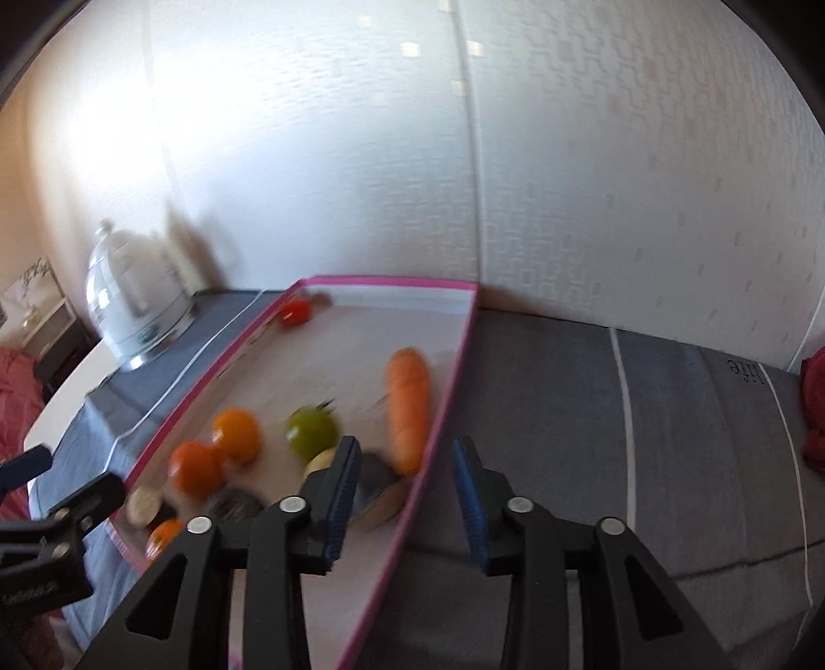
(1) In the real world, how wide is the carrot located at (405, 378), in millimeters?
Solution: roughly 23 mm
